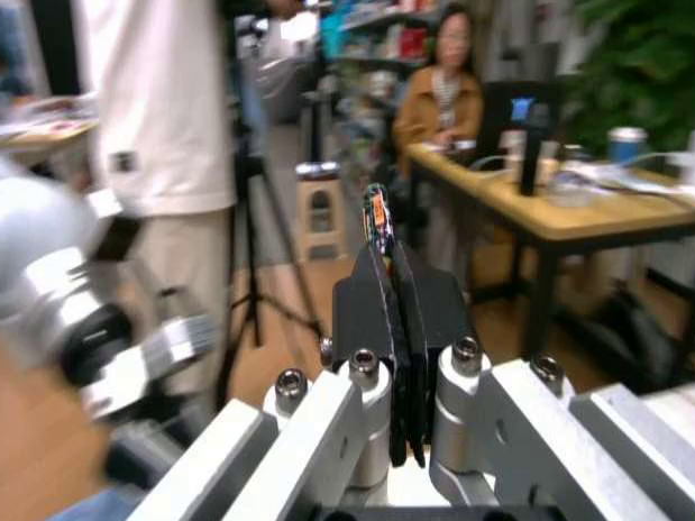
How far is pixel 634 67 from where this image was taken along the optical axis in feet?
6.296

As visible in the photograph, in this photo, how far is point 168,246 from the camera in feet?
2.373

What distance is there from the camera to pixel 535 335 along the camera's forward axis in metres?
1.102

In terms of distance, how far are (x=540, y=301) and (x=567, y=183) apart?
11.96 inches

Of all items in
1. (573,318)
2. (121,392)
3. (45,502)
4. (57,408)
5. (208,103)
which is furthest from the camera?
(573,318)

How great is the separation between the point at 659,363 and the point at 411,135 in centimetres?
131.4

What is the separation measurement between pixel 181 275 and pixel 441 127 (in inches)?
58.78

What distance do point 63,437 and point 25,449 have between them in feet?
0.400

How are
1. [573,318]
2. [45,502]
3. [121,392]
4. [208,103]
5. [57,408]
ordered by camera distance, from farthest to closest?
1. [573,318]
2. [57,408]
3. [45,502]
4. [208,103]
5. [121,392]

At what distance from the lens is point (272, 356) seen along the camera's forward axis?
177.9cm

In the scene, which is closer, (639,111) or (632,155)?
(632,155)

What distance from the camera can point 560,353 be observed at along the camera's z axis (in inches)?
72.35

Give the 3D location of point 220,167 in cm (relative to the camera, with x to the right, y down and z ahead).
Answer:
(-25.5, -13.9, 72.9)

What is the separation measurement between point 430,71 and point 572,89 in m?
1.012

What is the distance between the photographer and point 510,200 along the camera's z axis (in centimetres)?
116.8

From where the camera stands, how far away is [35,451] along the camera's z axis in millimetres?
1370

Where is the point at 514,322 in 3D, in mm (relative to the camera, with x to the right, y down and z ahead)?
(950, 266, 2067)

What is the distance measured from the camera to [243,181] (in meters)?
0.818

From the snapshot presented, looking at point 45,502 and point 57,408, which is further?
point 57,408

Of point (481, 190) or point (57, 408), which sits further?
point (57, 408)

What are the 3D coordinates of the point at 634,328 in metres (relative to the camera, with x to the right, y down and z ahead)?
(1.235, 0.219, 1.552)

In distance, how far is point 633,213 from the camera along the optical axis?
3.529 ft

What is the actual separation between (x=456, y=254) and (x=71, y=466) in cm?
179.2
